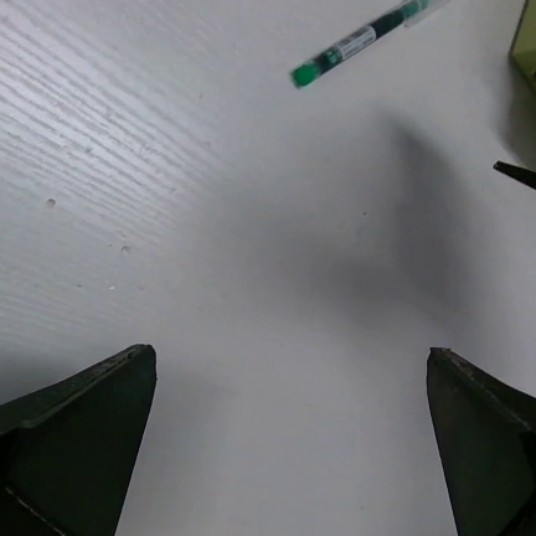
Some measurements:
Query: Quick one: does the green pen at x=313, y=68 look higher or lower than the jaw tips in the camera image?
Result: In the camera image, the green pen at x=313, y=68 appears higher than the jaw tips.
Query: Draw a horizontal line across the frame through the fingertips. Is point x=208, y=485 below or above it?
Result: In the frame, point x=208, y=485 is below the fingertips.
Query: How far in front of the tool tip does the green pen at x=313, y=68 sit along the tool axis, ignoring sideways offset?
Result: 0.171 m in the pointing direction.
